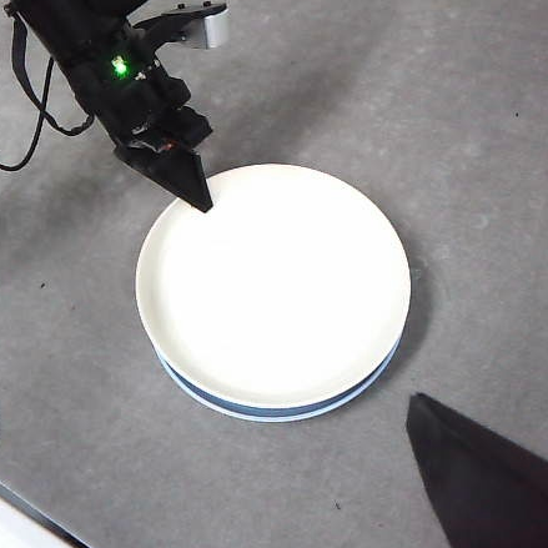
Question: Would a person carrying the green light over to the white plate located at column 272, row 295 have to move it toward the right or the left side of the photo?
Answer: right

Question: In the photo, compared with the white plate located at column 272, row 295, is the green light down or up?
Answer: up

